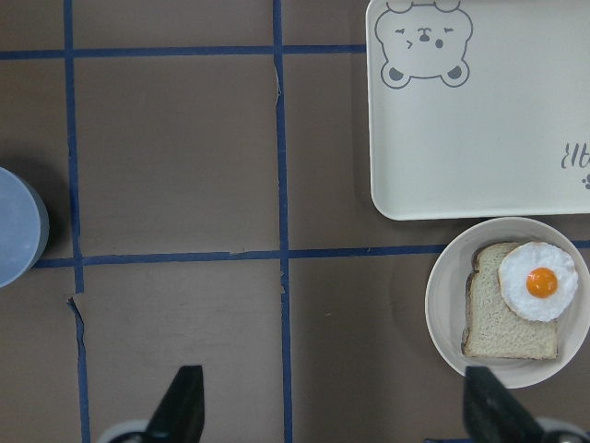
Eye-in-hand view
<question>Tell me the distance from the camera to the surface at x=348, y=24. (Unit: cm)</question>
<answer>50.0 centimetres.</answer>
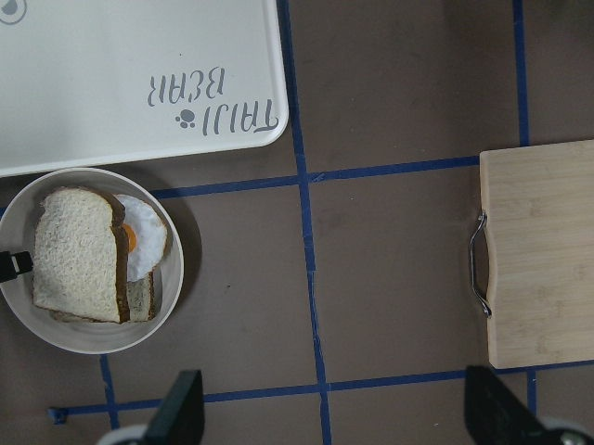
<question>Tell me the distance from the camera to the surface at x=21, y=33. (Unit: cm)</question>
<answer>44.1 centimetres.</answer>
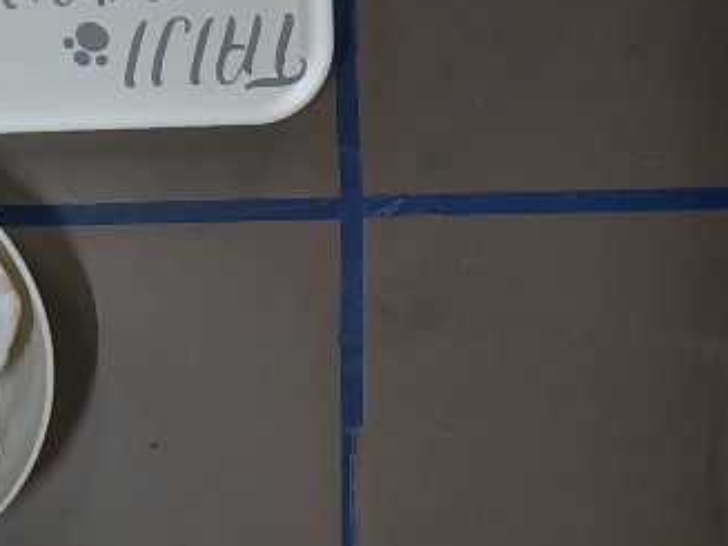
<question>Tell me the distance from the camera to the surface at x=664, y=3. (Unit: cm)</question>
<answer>45.5 centimetres.</answer>
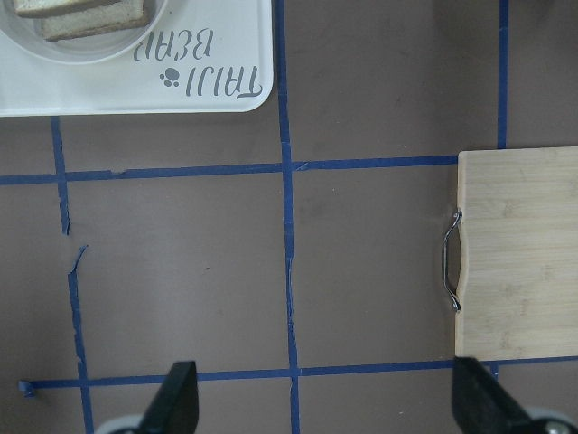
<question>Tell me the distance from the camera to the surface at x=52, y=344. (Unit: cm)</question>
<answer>47.7 centimetres.</answer>
